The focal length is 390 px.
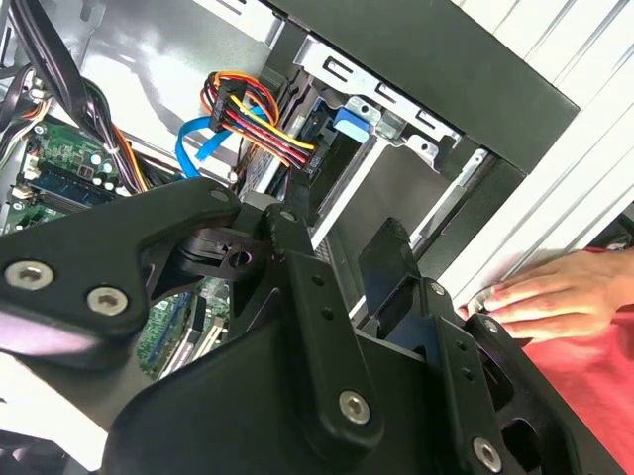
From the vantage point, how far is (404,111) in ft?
0.556

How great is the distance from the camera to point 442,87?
0.531 feet

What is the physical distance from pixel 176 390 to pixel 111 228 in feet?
0.123

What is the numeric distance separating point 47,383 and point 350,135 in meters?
0.150

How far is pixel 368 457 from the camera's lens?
0.065 metres

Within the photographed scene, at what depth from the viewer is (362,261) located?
16.3 cm

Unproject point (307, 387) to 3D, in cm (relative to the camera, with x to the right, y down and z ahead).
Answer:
(-0.1, 2.6, 6.6)

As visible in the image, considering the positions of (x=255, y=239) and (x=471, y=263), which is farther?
(x=471, y=263)

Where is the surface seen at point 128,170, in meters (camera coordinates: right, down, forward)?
(-0.128, -0.044, 0.267)

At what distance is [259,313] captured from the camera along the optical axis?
0.104 metres

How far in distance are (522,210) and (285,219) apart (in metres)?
0.372

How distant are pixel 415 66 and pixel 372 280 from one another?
8.7cm

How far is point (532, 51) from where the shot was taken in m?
0.331

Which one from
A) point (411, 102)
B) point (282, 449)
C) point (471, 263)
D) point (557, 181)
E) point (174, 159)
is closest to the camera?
point (282, 449)

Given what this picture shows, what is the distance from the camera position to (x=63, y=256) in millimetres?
69

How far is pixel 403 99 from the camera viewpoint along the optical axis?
16.6cm

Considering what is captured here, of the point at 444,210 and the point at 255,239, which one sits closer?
the point at 255,239

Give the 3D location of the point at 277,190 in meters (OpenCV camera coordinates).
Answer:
(-0.020, -0.023, 0.205)

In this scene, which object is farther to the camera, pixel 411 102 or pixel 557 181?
pixel 557 181

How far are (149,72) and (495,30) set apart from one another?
28.1 cm

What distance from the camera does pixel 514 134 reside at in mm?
176

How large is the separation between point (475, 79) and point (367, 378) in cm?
14.0

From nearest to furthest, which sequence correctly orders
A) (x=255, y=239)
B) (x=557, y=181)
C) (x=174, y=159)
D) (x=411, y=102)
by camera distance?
(x=255, y=239)
(x=411, y=102)
(x=174, y=159)
(x=557, y=181)
